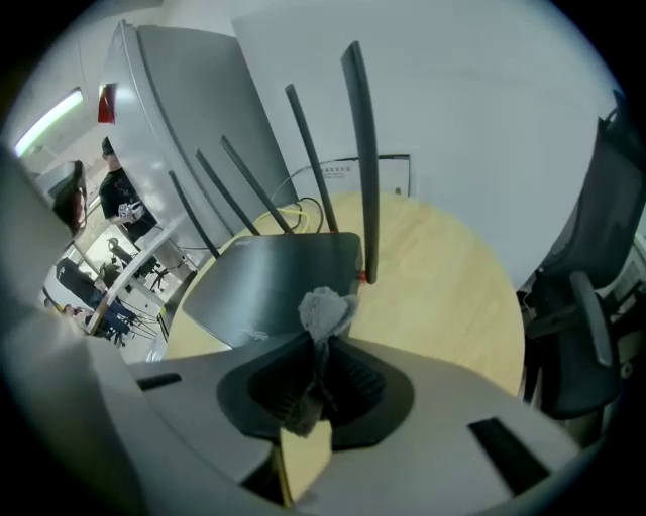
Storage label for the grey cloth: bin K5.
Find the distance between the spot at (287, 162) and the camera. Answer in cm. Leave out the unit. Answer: 49.2
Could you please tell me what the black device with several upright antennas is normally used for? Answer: It is normally used to provide a wireless network connection.
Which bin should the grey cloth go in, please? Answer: Bin K5
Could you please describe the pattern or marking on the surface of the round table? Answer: The tabletop has a light, pale yellow wood-like finish.
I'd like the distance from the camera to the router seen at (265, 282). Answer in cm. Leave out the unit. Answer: 18.1
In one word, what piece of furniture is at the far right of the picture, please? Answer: Chair
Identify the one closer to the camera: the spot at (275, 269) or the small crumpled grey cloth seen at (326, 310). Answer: small crumpled grey cloth seen at (326, 310)
